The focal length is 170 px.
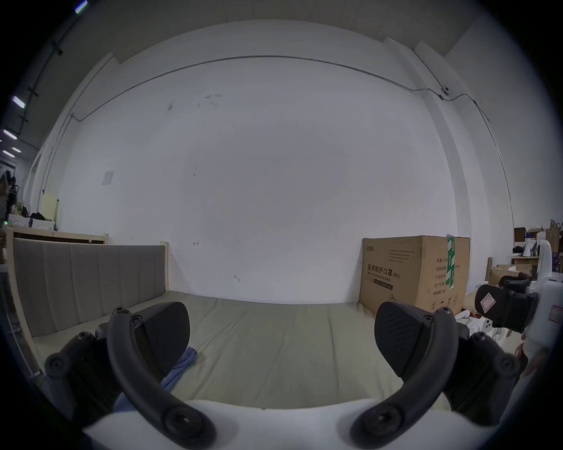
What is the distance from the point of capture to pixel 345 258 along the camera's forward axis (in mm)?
1169

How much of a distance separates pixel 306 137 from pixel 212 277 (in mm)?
1330

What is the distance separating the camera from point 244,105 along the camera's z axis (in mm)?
1276

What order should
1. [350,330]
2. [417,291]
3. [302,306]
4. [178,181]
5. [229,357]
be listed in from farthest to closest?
[178,181] → [302,306] → [350,330] → [417,291] → [229,357]

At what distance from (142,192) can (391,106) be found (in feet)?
9.186

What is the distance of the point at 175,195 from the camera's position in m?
1.169

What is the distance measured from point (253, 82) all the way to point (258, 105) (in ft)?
1.286

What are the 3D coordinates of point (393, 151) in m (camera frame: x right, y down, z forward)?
(1.082, -0.720, 1.280)

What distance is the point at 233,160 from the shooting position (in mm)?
1214

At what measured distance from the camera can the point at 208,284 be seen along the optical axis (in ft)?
3.646

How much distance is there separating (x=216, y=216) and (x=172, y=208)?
15.81 inches

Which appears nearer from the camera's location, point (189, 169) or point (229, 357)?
point (229, 357)

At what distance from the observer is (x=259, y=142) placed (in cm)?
123.6

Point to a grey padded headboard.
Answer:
(88, 279)

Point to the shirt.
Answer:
[181, 369]

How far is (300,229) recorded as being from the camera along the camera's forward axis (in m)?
1.179

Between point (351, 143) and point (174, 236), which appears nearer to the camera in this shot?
point (174, 236)

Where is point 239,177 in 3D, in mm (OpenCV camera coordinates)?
(-319, -366, 1201)

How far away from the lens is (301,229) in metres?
1.180
